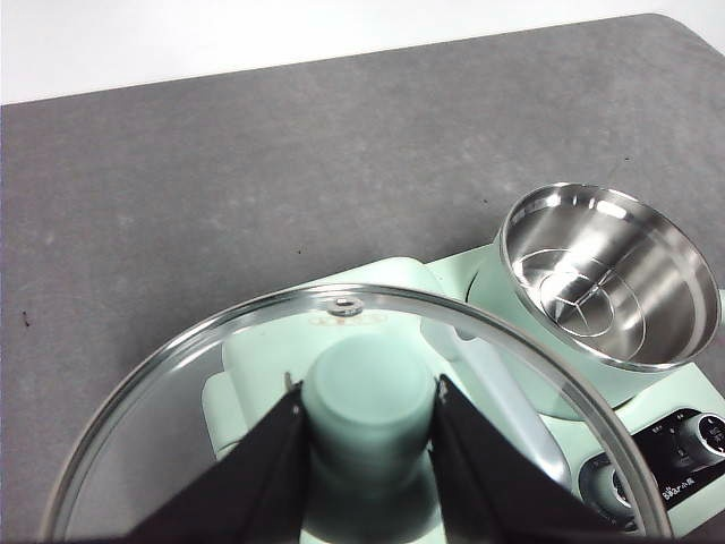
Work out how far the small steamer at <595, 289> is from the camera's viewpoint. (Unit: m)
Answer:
0.430 m
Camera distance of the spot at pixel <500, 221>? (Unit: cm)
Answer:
56.3 cm
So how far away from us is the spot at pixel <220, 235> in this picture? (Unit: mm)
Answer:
498 mm
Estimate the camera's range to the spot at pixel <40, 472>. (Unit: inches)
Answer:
14.1 in
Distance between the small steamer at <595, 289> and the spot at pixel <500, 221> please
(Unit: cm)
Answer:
15.7 cm
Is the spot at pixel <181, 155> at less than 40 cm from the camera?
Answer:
No
